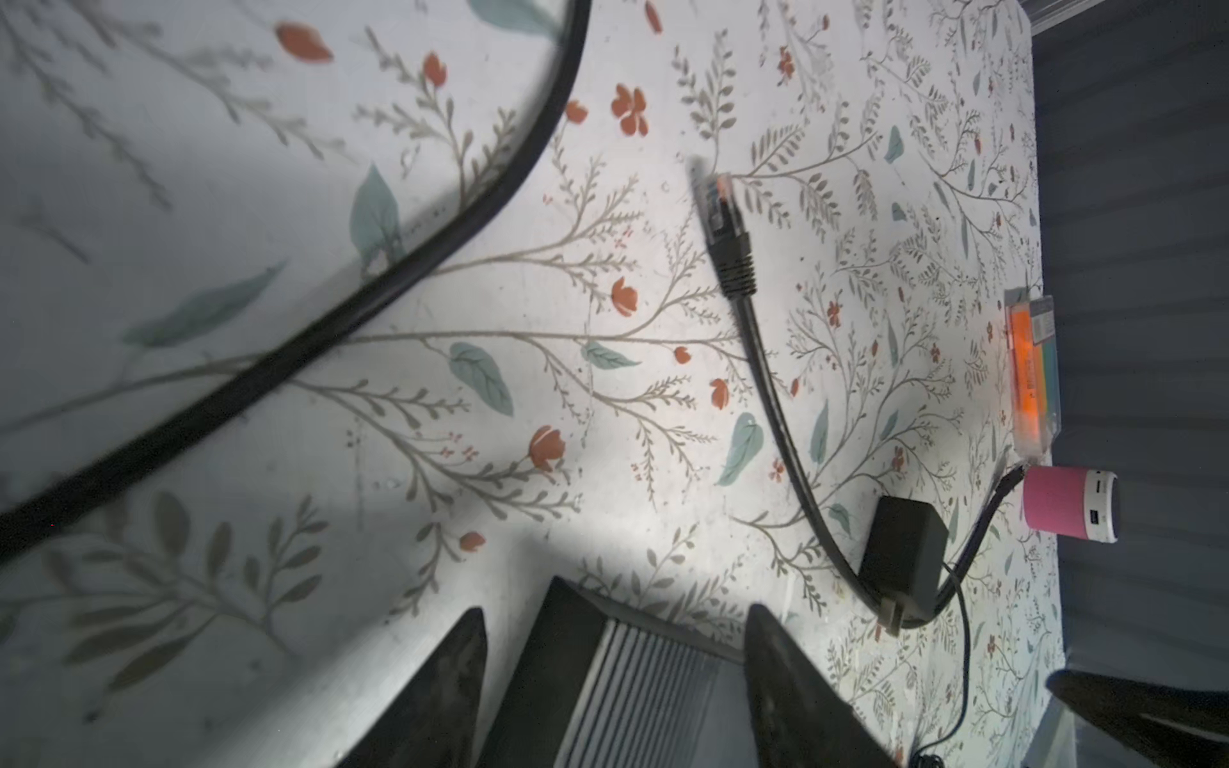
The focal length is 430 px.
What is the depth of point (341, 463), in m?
0.097
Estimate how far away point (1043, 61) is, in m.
0.507
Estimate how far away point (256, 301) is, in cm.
8.9
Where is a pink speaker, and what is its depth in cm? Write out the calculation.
Position in the image: (1064, 506)
Opposite edges: (1068, 536), (1072, 467)
Span in pixels = √((1072 - 1068)² + (536 - 467)²) = 69 px
True span ≈ 6.2 cm
Distance = focal length × true span / span in pixels = 430 × 6.2 / 69 = 38.6 cm
